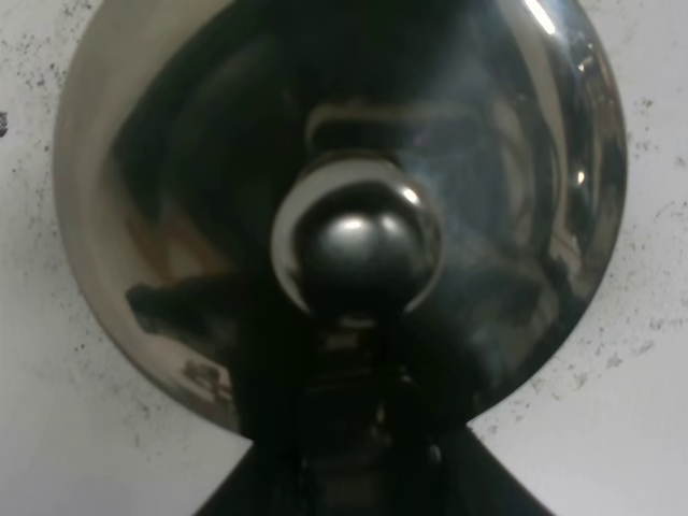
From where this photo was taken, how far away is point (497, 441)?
about 0.17m
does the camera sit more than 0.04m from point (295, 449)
yep
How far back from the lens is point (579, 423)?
about 0.16m
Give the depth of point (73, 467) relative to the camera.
about 0.17m
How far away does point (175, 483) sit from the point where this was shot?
about 0.17m
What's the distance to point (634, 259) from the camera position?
about 0.16m
